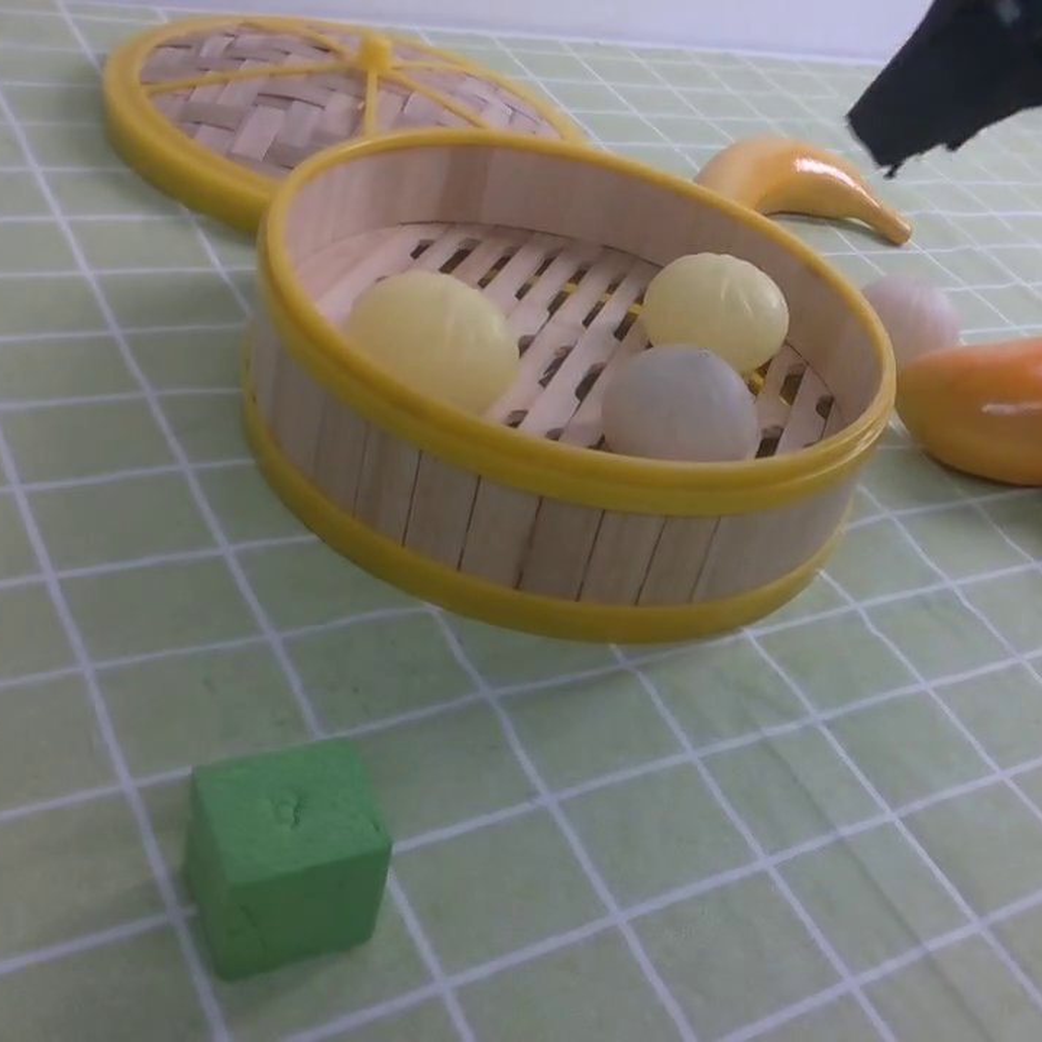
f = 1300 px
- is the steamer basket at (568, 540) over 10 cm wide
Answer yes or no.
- Yes.
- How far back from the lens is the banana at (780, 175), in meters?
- 0.672 m.
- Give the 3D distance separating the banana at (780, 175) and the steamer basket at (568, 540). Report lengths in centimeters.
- 36.0 cm.
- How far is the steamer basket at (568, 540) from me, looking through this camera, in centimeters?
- 37.6 cm.
